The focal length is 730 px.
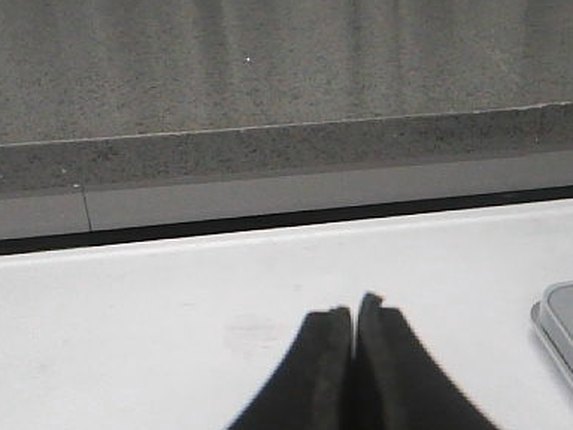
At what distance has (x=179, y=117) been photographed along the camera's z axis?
59.3 centimetres

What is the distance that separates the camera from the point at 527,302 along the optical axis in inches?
20.51

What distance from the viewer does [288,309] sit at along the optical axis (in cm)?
52.9

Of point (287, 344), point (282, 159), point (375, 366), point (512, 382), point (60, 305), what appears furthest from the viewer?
point (282, 159)

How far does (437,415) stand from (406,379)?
0.034ft

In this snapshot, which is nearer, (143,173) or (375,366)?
(375,366)

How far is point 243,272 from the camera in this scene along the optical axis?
57.3cm

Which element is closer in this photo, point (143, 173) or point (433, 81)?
point (143, 173)

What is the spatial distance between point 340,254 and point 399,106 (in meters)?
0.131

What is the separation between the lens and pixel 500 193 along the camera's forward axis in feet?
2.102

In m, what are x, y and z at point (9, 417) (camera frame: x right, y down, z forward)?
(-0.163, 0.119, 0.459)

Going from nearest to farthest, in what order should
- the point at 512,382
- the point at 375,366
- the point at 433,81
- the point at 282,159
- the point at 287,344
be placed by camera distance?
the point at 375,366 → the point at 512,382 → the point at 287,344 → the point at 282,159 → the point at 433,81

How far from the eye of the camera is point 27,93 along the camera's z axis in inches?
25.49

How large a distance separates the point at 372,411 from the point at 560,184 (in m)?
0.597

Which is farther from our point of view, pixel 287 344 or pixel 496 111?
pixel 496 111

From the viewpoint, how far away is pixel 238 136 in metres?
0.572

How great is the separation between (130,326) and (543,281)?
0.303 meters

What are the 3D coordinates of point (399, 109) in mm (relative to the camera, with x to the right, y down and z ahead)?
(92, -86, 592)

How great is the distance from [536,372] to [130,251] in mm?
326

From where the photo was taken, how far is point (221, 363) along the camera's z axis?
48.7 cm

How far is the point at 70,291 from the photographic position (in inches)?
22.11

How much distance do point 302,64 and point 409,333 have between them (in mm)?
604

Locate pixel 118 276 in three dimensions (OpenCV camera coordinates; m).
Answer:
(-0.127, 0.047, 0.575)
